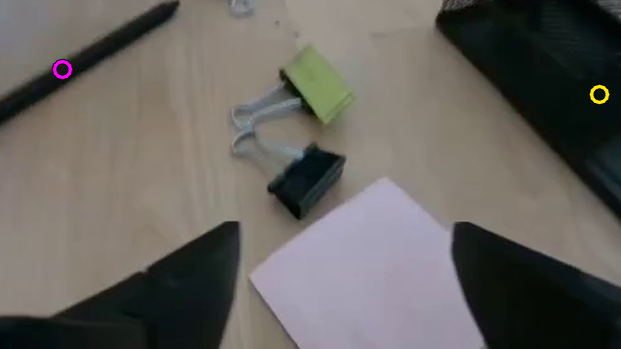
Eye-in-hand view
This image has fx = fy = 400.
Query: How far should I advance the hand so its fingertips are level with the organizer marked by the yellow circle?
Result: 10.8 centimeters
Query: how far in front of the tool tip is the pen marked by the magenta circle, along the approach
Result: 12.5 centimeters
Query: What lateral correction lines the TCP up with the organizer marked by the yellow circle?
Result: right: 14.0 centimeters
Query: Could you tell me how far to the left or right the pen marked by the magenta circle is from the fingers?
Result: left: 14.5 centimeters
